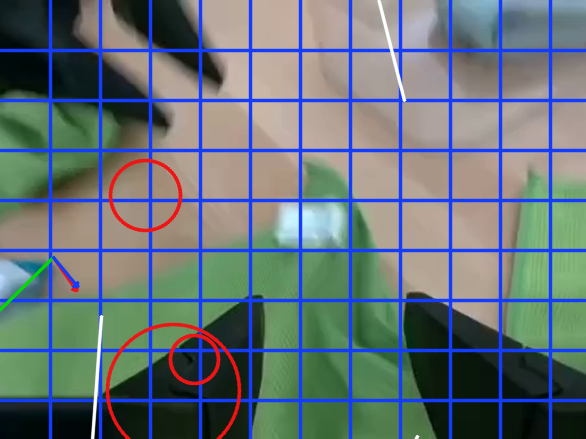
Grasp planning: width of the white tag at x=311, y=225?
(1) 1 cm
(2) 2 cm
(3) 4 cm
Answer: 3
